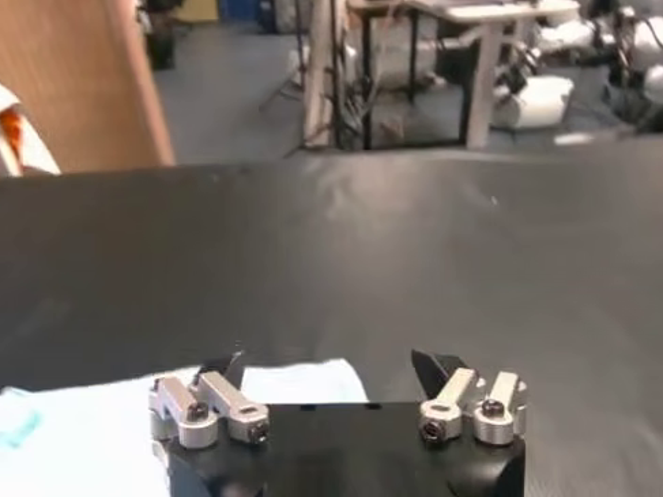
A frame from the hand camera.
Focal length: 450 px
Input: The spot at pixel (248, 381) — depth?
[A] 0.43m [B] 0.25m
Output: B
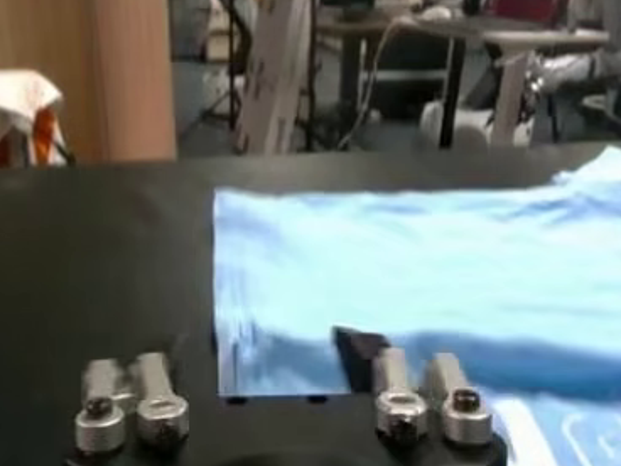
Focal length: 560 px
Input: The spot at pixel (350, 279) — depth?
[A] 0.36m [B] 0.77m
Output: A
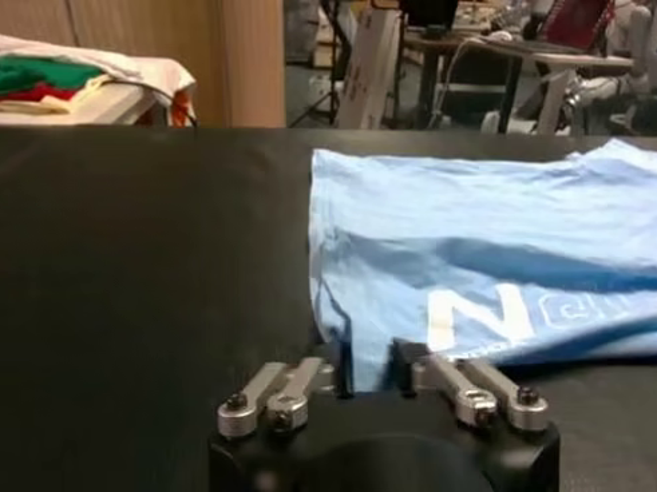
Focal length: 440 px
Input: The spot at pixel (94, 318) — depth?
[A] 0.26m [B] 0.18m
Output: A
